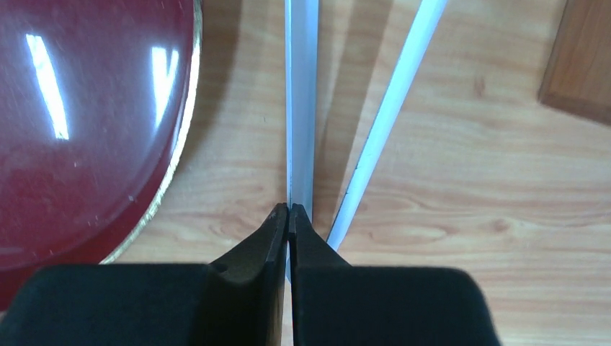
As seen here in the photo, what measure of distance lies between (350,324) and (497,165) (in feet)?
0.527

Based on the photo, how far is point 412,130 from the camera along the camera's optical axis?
147mm

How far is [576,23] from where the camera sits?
0.406ft

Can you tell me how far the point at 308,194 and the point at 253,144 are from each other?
36 millimetres

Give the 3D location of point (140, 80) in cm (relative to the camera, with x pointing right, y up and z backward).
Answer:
(-6.7, 3.8, -12.8)

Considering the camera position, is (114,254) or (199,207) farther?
(199,207)

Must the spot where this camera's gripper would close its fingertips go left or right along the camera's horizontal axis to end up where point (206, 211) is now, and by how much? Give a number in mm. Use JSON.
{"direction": "left", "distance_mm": 44}

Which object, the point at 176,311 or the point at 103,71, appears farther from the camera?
the point at 103,71

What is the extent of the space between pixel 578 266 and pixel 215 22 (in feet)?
0.815

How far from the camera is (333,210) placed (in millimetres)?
164

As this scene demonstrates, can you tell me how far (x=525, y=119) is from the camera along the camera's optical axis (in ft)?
0.486

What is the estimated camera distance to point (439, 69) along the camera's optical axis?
0.136 m

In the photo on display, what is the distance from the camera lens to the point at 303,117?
0.450 ft

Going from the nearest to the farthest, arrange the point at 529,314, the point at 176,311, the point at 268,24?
the point at 176,311 → the point at 268,24 → the point at 529,314

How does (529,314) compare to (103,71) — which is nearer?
(103,71)

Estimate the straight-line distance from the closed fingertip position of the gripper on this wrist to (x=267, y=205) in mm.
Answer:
16

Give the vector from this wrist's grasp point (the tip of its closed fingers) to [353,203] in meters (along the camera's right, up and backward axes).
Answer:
(0.032, 0.003, -0.012)

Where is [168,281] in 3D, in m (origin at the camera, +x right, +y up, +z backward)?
(-0.014, -0.012, -0.033)

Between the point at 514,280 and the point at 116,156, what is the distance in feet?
0.781

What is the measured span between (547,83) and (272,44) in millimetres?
124

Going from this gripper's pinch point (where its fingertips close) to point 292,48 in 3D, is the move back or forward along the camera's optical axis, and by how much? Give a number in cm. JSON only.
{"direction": "back", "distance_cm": 2.5}

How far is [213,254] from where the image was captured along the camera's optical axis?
0.561ft

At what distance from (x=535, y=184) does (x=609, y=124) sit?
57 mm

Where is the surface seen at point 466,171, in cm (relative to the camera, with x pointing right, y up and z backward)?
(8.4, 0.0, -15.9)

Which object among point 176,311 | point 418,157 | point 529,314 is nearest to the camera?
point 176,311

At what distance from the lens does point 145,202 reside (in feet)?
0.454

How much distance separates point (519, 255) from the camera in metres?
0.185
